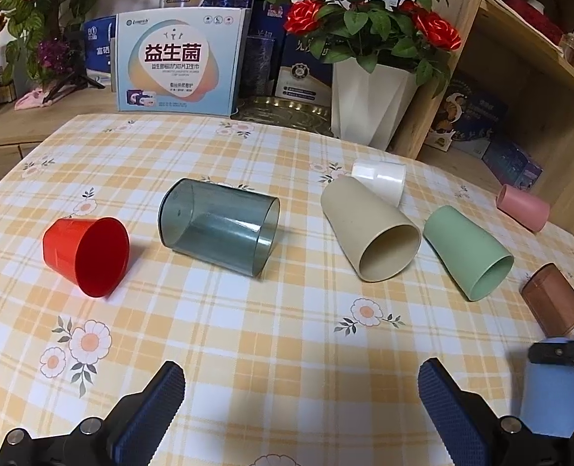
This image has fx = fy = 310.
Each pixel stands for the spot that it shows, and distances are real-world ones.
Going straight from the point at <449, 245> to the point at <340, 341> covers 17.4 centimetres.
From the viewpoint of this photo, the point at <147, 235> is 28.6 centimetres away.
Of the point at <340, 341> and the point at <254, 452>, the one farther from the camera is the point at <340, 341>.
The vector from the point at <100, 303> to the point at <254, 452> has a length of 17.2 centimetres.
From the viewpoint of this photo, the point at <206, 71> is 54.0 centimetres away.
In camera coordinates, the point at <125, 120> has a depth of 48.4 centimetres.
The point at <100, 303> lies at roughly 22.0 centimetres from the camera.
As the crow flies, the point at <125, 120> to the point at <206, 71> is 18.4 centimetres.
